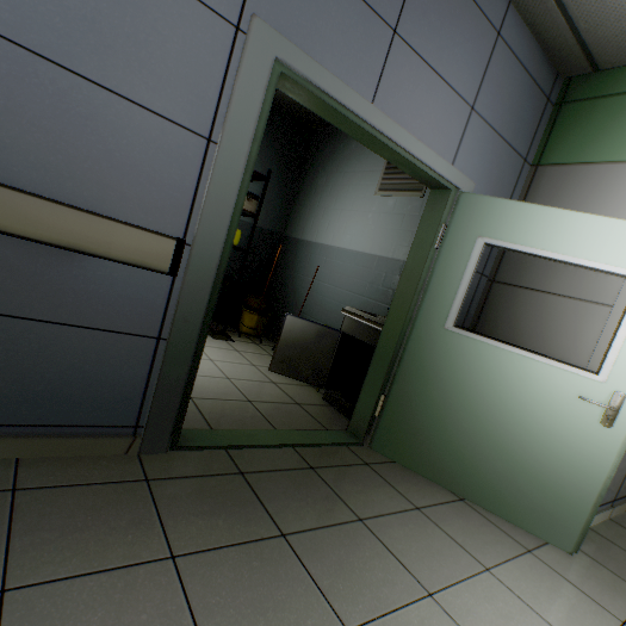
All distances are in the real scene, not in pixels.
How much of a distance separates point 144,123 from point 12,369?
1182 mm

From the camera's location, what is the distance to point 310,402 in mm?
3654

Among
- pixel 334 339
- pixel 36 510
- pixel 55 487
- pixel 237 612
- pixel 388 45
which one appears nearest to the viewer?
pixel 237 612

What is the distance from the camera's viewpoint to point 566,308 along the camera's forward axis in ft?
9.04

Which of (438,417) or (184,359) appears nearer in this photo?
(184,359)

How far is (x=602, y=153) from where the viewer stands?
2799 millimetres

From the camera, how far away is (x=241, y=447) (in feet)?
7.82

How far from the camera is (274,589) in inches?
55.2

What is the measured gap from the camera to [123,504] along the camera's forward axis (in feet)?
5.33

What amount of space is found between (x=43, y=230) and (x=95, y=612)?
53.6 inches

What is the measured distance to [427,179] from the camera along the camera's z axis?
275 cm

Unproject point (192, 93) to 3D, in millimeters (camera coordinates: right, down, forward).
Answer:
(-524, -958, 1778)

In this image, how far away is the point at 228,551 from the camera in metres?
1.53

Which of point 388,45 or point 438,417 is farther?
point 438,417

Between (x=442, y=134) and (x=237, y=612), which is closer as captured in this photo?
(x=237, y=612)

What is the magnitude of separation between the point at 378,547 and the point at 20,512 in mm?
1532

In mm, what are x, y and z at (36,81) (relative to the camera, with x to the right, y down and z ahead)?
(-1004, -836, 1504)

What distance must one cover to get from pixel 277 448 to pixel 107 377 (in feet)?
3.81

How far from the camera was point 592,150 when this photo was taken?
286cm

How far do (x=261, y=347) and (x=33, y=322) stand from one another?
368cm

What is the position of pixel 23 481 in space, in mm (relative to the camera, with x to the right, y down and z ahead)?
(-1205, 706, 1604)

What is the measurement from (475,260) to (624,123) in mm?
1491

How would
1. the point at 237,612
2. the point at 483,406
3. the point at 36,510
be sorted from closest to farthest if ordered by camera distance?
1. the point at 237,612
2. the point at 36,510
3. the point at 483,406
